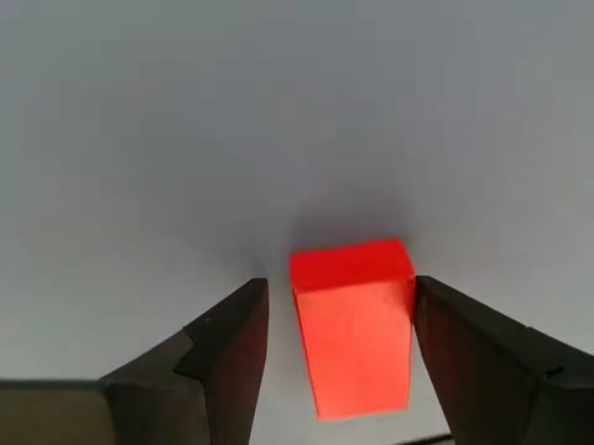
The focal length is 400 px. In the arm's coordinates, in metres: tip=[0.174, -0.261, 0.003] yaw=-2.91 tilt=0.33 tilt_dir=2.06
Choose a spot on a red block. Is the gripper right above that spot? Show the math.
Red block: at (352, 328)
Where the gripper would land: (337, 295)
Offset right in the picture: about 0.003 m
Offset up in the picture: about -0.004 m
Picture right, in the arm's axes = (cos(yaw), sin(yaw)) = (cos(-2.91), sin(-2.91)) = (-0.973, -0.230)
Picture up, in the arm's axes = (-sin(yaw), cos(yaw)) = (0.230, -0.973)
Move = offset right * picture right + offset up * picture up = 0.003 * (-0.973, -0.230) + (-0.004) * (0.230, -0.973) = (-0.004, 0.003) m
New position = tip + move = (0.174, -0.261) + (-0.004, 0.003) = (0.170, -0.258) m
Distance to move = sqrt((-0.004)^2 + 0.003^2) = 0.005 m
Lined up (within 0.02 m)? 0.005 < 0.02, so yes
